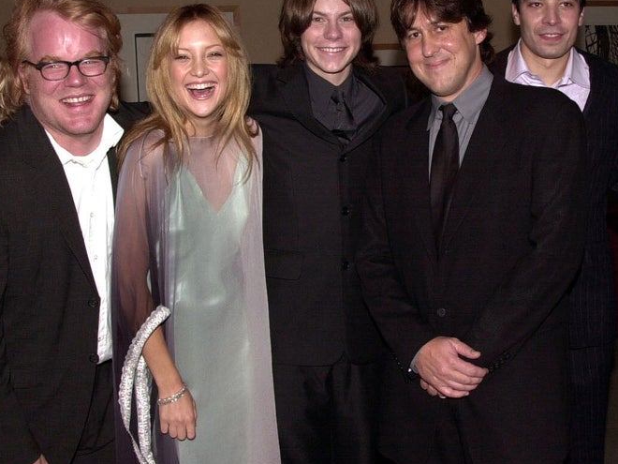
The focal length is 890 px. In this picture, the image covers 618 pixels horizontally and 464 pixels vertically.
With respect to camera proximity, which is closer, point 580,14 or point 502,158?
point 502,158

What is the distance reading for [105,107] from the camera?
259 centimetres

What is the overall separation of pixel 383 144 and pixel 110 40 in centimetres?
86

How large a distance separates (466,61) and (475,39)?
0.35 feet

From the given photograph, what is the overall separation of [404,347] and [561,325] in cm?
46

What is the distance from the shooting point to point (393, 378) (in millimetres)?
2663

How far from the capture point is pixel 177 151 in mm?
2606

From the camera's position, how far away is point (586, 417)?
2990 mm

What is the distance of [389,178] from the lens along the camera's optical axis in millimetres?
2655

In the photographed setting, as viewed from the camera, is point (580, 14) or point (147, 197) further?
point (580, 14)

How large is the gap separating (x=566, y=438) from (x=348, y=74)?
4.46ft

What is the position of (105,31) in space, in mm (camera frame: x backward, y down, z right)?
(-2617, -581, -584)

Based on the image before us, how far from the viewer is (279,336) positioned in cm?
281

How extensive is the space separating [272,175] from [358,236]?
12.8 inches

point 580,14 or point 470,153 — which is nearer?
point 470,153

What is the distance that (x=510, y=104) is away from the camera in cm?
250

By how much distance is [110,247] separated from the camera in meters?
2.61

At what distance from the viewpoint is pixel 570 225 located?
2422 mm

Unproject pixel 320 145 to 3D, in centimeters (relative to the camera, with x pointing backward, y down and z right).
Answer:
(-279, -27, 4)

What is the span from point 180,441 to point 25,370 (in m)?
0.48

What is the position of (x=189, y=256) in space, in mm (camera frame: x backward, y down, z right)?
(-2621, 68, -339)
